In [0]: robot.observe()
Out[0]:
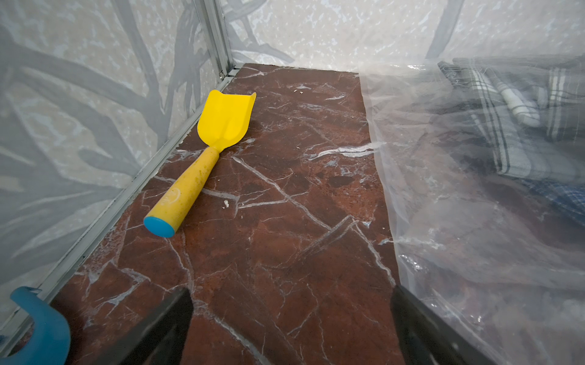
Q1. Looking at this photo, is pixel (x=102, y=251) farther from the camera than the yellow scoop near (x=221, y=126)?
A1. no

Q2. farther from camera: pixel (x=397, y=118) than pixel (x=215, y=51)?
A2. no

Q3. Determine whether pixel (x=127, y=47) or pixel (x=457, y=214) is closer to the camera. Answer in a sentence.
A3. Measured from the camera, the closer of pixel (x=127, y=47) and pixel (x=457, y=214) is pixel (x=457, y=214).

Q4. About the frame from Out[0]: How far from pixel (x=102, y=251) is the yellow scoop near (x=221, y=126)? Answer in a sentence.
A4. The straight-line distance between the yellow scoop near (x=221, y=126) and pixel (x=102, y=251) is 16.5 centimetres.

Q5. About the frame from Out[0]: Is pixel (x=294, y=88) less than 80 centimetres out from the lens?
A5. yes

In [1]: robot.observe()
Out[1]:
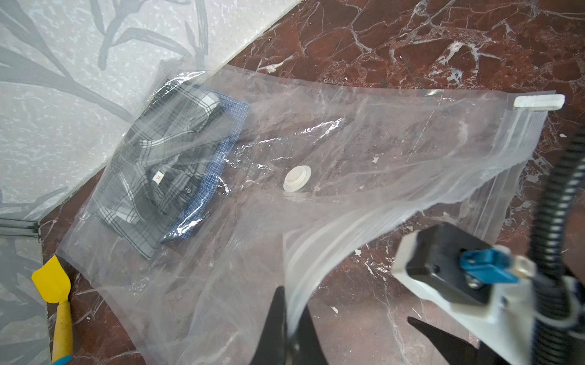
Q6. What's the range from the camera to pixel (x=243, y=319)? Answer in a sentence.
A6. From the viewpoint of this photo, pixel (x=243, y=319) is 31.9 centimetres away.

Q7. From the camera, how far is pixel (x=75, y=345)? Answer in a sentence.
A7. From the look of it, pixel (x=75, y=345) is 38.5 centimetres from the camera.

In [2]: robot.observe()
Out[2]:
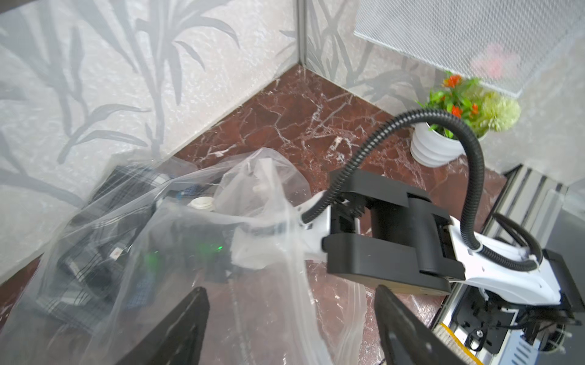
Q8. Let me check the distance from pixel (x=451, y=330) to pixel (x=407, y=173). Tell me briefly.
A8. The estimated distance from pixel (x=407, y=173) to pixel (x=451, y=330) is 30.8 centimetres.

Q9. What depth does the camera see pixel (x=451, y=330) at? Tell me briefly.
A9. The range from the camera to pixel (x=451, y=330) is 36.3 centimetres.

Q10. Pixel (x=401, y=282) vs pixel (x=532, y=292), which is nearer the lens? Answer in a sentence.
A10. Looking at pixel (x=401, y=282) and pixel (x=532, y=292), the camera sits closer to pixel (x=401, y=282).

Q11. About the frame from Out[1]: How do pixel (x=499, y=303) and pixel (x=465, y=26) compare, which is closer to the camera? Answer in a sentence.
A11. Of pixel (x=499, y=303) and pixel (x=465, y=26), the shallower in depth is pixel (x=499, y=303).

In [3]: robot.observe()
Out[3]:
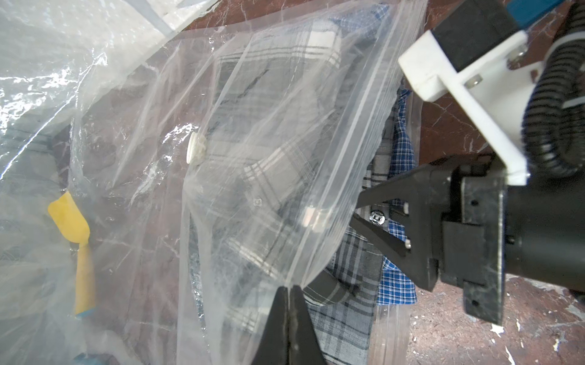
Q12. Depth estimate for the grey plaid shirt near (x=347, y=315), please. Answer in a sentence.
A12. The depth of the grey plaid shirt near (x=347, y=315) is 18.9 centimetres.

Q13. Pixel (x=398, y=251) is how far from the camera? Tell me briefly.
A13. The range from the camera to pixel (x=398, y=251) is 14.5 centimetres.

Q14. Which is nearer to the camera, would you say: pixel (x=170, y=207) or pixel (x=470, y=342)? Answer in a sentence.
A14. Between pixel (x=470, y=342) and pixel (x=170, y=207), the nearer to the camera turns out to be pixel (x=470, y=342).

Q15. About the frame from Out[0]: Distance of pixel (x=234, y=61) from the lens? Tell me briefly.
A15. In camera coordinates, pixel (x=234, y=61) has a depth of 43.0 centimetres.

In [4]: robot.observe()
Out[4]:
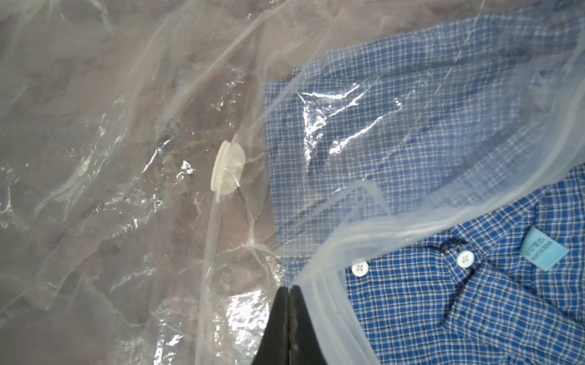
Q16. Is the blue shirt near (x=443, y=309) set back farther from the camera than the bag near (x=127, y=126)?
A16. no

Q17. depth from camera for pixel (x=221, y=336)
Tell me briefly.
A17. The camera depth at pixel (x=221, y=336) is 18.9 centimetres.

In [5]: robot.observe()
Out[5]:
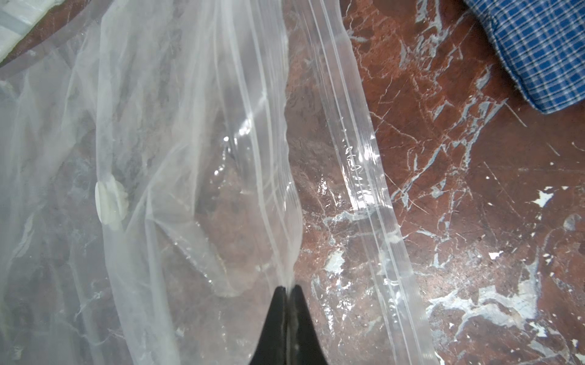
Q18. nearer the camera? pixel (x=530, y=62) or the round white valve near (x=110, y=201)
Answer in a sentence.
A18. Between pixel (x=530, y=62) and the round white valve near (x=110, y=201), the lens is nearest to pixel (x=530, y=62).

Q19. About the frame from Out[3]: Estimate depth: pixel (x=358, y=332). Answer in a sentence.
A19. The distance from the camera to pixel (x=358, y=332) comes out to 18.5 centimetres.

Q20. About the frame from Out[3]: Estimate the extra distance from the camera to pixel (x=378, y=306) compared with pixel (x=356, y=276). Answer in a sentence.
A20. The front-to-back separation from pixel (x=356, y=276) back to pixel (x=378, y=306) is 3.1 centimetres.

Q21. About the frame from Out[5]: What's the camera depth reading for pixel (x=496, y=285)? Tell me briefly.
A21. Pixel (x=496, y=285) has a depth from the camera of 15.3 centimetres.

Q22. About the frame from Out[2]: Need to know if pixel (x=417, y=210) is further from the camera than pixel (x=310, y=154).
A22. no

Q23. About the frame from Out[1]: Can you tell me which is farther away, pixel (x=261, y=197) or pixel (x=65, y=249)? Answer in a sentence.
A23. Of pixel (x=261, y=197) and pixel (x=65, y=249), the one with the larger depth is pixel (x=65, y=249).

